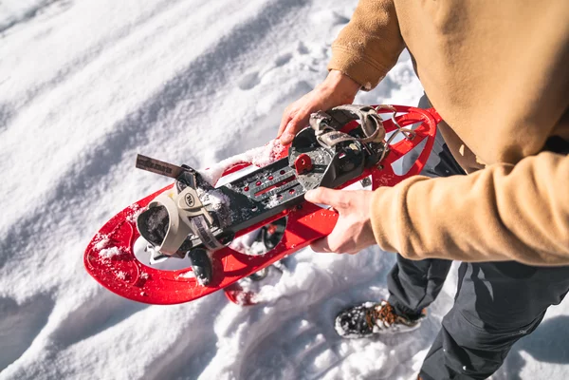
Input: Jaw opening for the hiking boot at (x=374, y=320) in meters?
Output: I'd put it at 0.09 m.
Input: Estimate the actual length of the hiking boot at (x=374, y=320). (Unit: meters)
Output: It comes to about 0.27 m.
